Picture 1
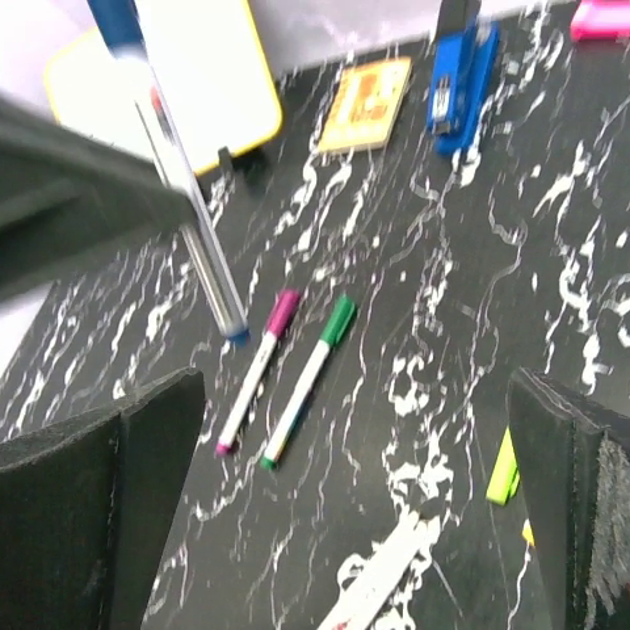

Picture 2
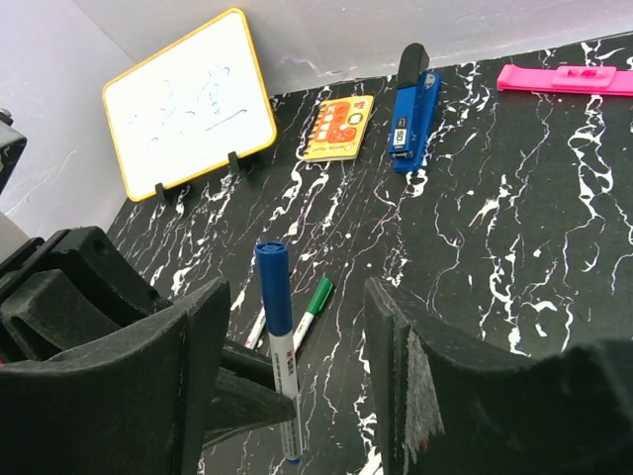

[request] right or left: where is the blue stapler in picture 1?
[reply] right
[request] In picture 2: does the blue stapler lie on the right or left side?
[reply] right
